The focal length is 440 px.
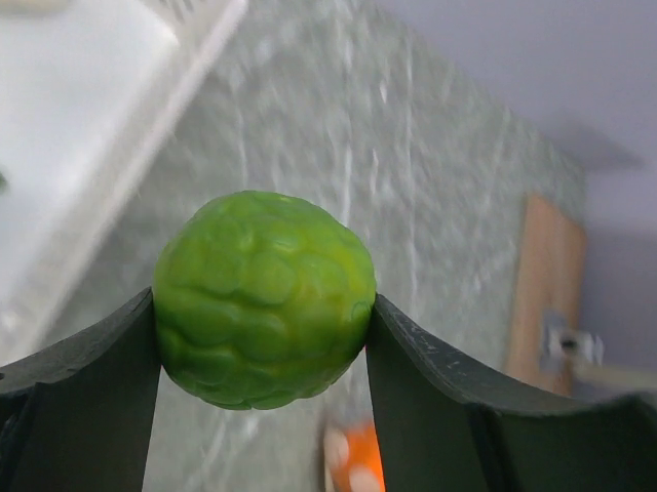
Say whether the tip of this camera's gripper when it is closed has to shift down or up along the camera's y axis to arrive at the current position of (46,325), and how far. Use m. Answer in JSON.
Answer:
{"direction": "down", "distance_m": 0.033}

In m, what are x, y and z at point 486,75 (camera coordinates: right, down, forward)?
(0.210, -0.229, 0.614)

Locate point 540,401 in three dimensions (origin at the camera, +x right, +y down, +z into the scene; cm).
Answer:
(3.1, 2.3, 6.7)

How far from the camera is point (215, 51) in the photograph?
1.161 feet

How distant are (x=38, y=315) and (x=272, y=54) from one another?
0.932ft

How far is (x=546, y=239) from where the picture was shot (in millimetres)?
757

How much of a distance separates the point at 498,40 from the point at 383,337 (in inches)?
20.98

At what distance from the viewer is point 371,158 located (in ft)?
1.577

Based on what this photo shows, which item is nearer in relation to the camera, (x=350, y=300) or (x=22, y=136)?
(x=350, y=300)

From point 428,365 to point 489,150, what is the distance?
24.46 inches

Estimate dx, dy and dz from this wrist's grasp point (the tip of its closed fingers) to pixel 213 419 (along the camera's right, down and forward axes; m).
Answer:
(-0.074, 0.122, 0.201)

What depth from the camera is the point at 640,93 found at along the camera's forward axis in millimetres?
623

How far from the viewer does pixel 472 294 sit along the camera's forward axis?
2.025 feet

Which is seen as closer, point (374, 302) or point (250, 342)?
point (250, 342)

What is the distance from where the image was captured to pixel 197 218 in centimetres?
12.3

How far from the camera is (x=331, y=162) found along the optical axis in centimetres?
44.1

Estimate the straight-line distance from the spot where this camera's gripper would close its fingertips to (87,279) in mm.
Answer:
199

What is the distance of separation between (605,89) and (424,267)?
353mm

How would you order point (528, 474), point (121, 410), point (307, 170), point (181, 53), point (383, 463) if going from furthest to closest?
1. point (307, 170)
2. point (181, 53)
3. point (383, 463)
4. point (121, 410)
5. point (528, 474)

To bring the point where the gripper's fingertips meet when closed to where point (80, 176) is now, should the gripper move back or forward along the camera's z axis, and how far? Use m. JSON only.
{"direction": "forward", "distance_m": 0.134}

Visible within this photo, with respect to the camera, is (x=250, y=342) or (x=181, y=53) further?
(x=181, y=53)

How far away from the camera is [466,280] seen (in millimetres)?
607

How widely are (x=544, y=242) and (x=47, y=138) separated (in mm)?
718

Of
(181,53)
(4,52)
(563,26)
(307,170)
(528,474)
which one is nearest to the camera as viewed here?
(528,474)

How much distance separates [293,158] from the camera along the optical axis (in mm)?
407

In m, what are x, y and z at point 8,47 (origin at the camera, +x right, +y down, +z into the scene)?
(-0.195, -0.122, 0.252)

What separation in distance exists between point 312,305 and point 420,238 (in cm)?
44.0
